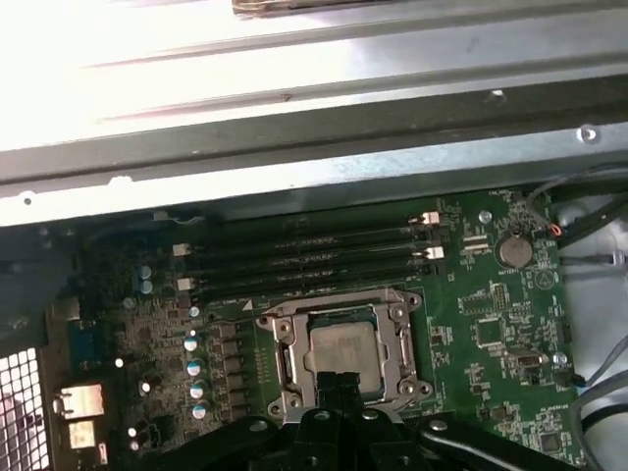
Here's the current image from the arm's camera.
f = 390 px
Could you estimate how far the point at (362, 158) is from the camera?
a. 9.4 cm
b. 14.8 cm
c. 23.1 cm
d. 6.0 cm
a
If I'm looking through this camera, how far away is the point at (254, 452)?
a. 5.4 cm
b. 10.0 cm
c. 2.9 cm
b
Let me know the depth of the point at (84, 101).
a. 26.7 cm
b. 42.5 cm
a
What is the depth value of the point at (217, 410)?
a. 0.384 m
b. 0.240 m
b
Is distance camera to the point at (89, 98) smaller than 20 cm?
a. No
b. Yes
a
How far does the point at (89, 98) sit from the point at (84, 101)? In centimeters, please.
0.4 cm
